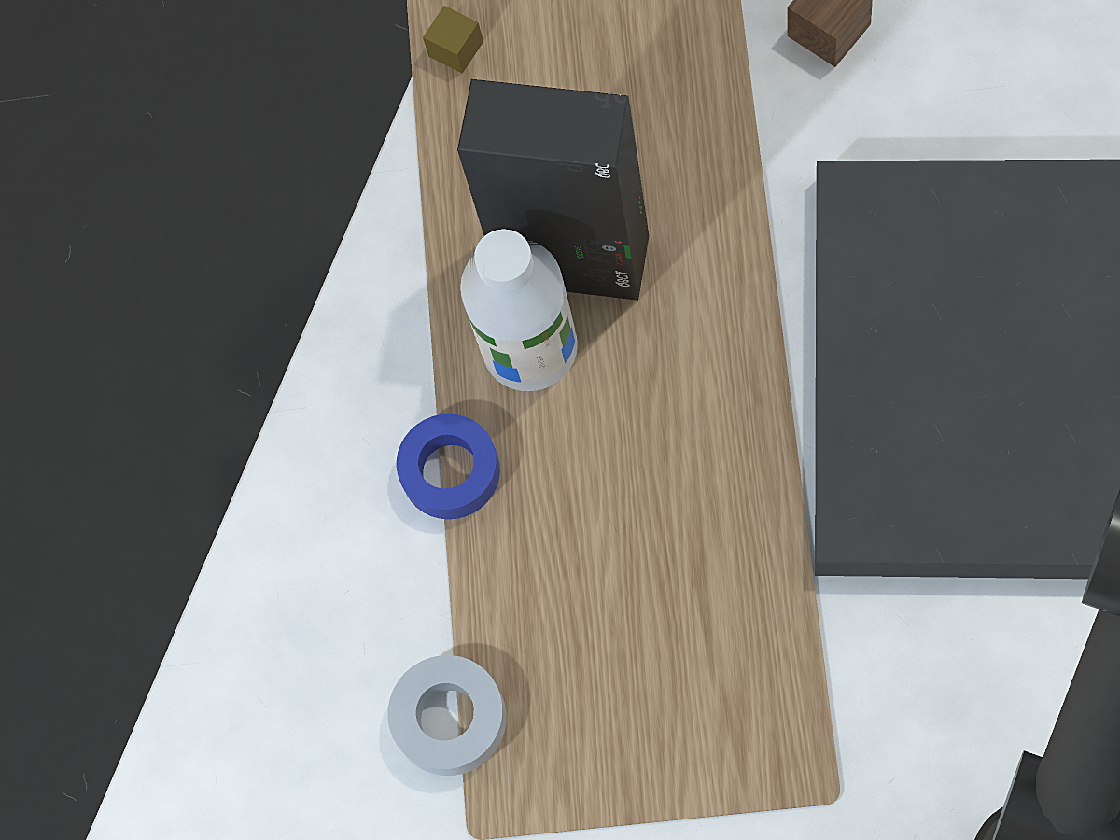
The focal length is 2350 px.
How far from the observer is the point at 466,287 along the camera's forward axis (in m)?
1.28

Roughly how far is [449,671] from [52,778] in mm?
881

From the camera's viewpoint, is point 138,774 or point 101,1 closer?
point 138,774

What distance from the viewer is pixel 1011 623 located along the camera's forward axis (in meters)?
1.29

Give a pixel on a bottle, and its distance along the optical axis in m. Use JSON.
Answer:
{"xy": [519, 311], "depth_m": 1.263}

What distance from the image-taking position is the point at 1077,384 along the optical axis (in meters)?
1.30

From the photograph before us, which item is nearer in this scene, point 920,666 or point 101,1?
point 920,666

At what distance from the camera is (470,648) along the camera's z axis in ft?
4.31

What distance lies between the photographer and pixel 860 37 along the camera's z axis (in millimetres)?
1417

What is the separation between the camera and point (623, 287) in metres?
1.35

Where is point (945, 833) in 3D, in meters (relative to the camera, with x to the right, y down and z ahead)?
(0.206, 0.221, 1.258)

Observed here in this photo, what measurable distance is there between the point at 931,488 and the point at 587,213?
0.796 ft

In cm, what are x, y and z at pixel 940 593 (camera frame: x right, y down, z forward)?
(21.0, 9.6, 130.1)

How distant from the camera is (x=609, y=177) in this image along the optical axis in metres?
1.21

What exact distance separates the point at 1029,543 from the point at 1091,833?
24.2 centimetres

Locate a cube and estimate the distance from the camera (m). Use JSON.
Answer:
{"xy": [453, 39], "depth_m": 1.412}

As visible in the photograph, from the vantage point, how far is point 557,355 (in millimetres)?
1327

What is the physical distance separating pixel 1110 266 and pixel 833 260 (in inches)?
6.08
